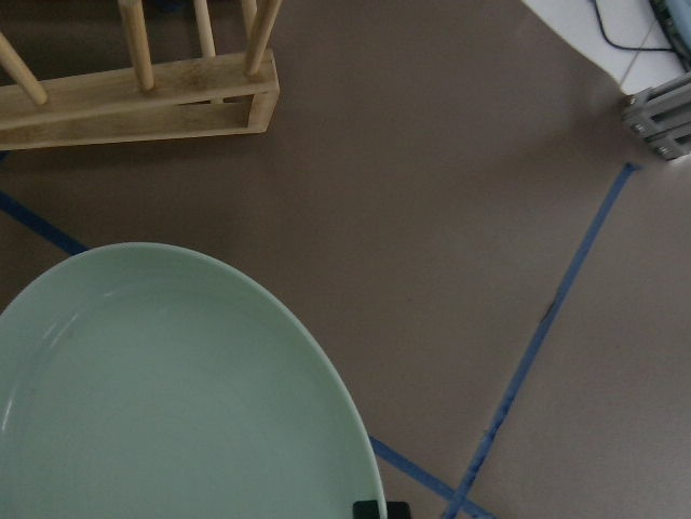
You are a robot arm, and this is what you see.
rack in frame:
yes
